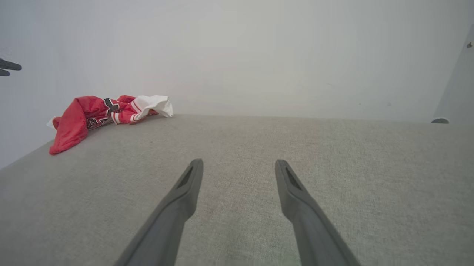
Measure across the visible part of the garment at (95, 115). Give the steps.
True size ~ 23.7 cm
Endpoints: (56, 129), (158, 95)
Size in the image = sqrt((158 - 56)**2 + (129 - 95)**2) = 108 px
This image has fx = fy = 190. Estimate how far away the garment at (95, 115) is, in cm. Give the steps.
Distance from the camera = focal length * true size / size in the image = 190 * 23.7 / 108 = 41.7 cm
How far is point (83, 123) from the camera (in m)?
0.394
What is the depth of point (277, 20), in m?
0.436
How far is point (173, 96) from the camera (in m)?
0.655
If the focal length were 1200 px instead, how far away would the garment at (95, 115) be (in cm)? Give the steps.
Distance from the camera = focal length * true size / size in the image = 1200 * 23.7 / 108 = 263.3 cm
